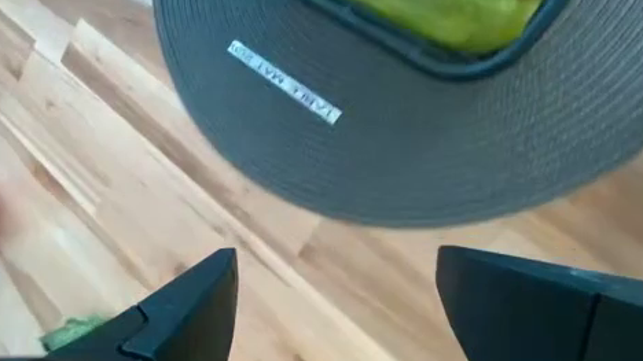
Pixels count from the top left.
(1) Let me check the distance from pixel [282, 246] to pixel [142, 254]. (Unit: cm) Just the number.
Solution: 13
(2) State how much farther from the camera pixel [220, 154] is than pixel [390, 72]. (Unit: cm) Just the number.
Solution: 4
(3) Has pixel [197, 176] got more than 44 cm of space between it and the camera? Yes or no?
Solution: no
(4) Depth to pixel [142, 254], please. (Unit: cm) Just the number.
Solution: 35
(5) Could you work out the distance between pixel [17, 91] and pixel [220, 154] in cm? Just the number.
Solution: 24
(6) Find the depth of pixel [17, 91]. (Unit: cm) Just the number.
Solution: 40
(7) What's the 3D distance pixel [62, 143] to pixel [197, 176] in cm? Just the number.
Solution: 15
